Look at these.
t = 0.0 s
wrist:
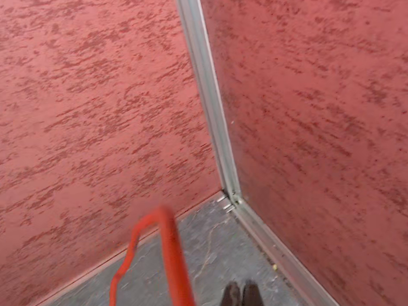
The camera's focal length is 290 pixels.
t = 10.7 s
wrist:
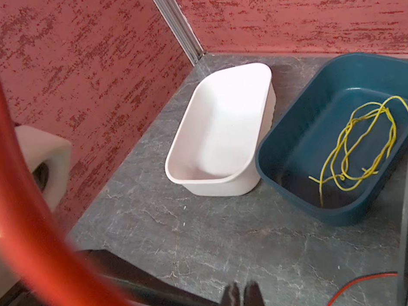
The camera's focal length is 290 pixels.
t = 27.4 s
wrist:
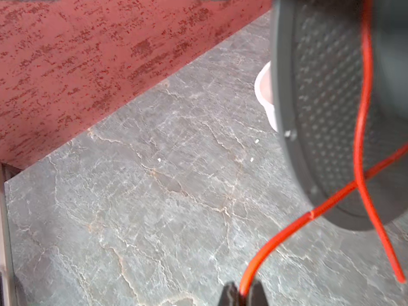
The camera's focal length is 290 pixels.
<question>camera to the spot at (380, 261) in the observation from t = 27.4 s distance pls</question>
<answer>Roughly 10.6 in.</answer>
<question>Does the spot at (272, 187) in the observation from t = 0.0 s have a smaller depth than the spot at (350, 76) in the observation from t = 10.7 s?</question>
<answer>No.</answer>
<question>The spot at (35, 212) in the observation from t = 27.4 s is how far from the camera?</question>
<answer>Roughly 17.9 in.</answer>
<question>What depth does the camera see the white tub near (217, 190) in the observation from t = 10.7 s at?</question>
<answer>Roughly 18.0 in.</answer>
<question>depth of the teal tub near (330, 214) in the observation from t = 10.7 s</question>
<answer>Roughly 12.5 in.</answer>
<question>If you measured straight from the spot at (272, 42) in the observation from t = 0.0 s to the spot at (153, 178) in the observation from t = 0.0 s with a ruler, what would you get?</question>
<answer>Roughly 15.6 in.</answer>
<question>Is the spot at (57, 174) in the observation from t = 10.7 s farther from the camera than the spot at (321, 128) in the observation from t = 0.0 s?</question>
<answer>No.</answer>
